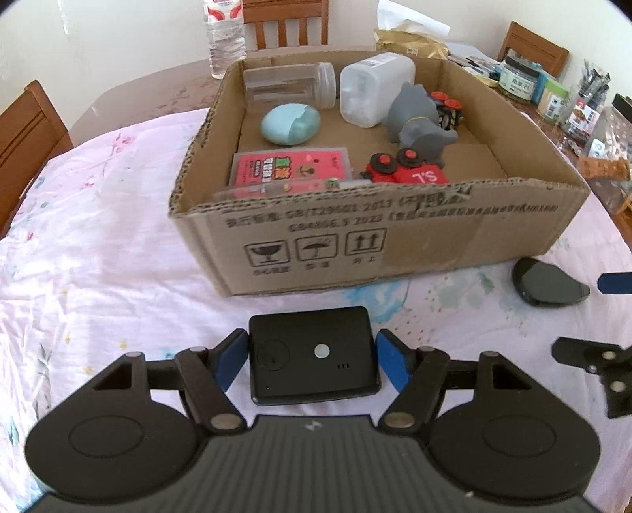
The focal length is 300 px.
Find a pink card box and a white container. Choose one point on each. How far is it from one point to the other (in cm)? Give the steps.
Pink card box: pixel (290, 170), depth ~ 19.9 cm
White container: pixel (375, 89), depth ~ 21.8 cm
Difference across the image ~ 11.0 cm
Depth difference = 21.8 - 19.9 = 1.9 cm
Distance = sqrt(difference across the image**2 + depth difference**2) = sqrt(11.0**2 + 1.9**2) = 11.2 cm
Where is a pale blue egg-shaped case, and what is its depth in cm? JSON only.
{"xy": [290, 124], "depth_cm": 22.3}
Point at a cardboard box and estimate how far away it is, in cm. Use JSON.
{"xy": [395, 245], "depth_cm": 14.7}
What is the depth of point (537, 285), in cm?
16.2
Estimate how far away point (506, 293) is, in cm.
17.3
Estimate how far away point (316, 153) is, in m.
0.208
